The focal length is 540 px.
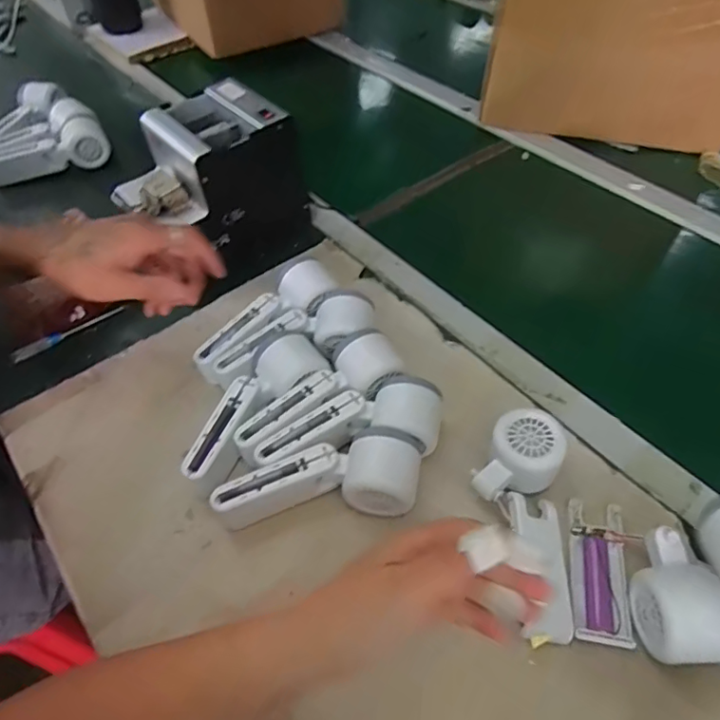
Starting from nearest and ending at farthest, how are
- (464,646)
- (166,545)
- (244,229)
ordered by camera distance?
(464,646)
(166,545)
(244,229)

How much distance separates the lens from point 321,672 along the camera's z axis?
281 mm

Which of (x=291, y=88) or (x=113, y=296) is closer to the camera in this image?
(x=113, y=296)

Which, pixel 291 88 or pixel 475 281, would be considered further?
pixel 291 88

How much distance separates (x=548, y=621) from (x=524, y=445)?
0.126 m

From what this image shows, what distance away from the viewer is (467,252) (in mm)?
1050

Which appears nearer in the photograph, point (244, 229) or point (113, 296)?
point (113, 296)

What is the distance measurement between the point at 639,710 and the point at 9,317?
63.6 cm

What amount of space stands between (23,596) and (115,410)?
26.6 centimetres

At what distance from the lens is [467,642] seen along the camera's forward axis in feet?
1.258

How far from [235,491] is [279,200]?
1.147ft

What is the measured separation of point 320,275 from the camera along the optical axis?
0.559 m

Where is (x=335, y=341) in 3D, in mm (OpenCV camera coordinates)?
(-23, -18, 521)

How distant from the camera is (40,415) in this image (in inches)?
20.65

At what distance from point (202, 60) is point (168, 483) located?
2.972 ft

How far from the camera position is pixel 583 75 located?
28.58 inches

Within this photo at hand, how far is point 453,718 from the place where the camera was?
0.353m

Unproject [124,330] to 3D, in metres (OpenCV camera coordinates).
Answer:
(-0.256, -0.033, 0.590)

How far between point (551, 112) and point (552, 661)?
697 millimetres

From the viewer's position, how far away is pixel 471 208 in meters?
1.009

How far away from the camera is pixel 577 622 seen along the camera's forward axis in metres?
0.381

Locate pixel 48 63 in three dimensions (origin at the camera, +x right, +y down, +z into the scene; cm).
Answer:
(-73.1, -69.8, 127.5)

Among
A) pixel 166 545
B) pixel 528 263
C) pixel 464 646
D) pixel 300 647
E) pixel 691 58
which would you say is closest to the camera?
pixel 300 647
